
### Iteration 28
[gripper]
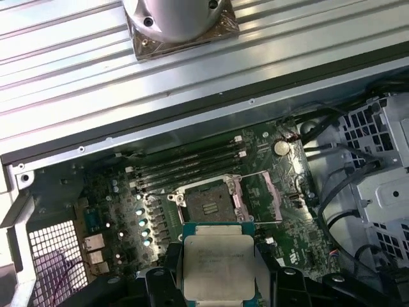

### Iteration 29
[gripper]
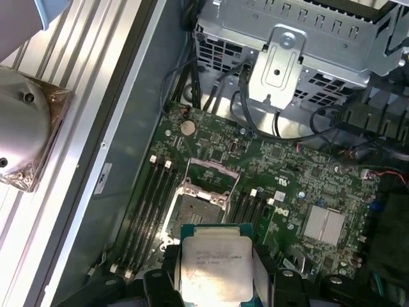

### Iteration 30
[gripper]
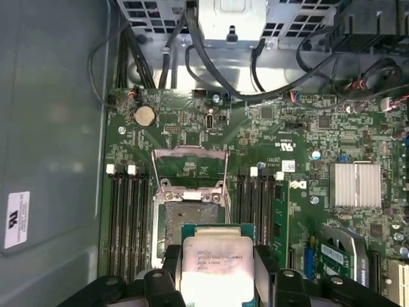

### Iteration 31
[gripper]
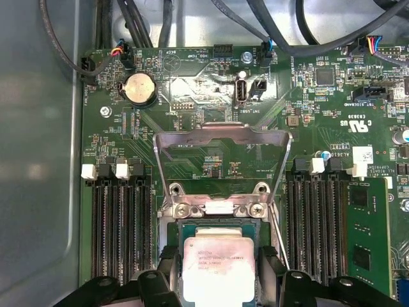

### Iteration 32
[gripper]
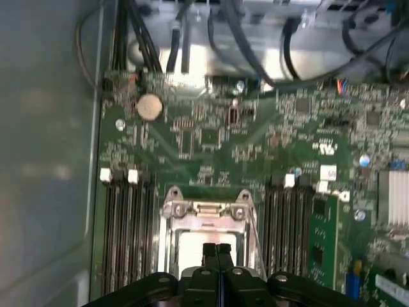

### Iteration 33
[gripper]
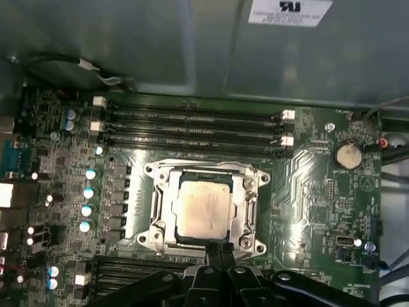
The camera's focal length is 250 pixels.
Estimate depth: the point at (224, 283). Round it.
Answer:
The point at (224, 283) sits about 0.11 meters away.
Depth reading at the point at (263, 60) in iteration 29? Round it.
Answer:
It's roughly 0.27 meters from the lens.
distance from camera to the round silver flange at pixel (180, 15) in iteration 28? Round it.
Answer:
Its depth is about 0.32 meters.
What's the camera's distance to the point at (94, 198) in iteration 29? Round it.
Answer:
Estimated at 0.23 meters.
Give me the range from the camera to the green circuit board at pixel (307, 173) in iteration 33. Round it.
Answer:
The camera is 0.21 meters from the green circuit board at pixel (307, 173) in iteration 33.
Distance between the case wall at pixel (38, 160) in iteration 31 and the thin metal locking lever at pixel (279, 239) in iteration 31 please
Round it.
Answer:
Somewhere around 0.14 meters.
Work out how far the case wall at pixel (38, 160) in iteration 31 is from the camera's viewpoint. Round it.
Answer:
Maybe 0.13 meters.
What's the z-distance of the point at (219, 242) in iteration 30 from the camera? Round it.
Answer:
About 0.16 meters.
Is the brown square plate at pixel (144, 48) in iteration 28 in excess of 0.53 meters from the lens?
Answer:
no
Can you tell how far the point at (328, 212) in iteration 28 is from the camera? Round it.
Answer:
I'd say 0.35 meters.
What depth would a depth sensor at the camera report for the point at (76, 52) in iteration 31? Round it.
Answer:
Roughly 0.16 meters from the viewpoint.
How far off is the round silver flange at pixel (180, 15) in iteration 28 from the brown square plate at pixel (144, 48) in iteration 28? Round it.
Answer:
About 0.08 meters.
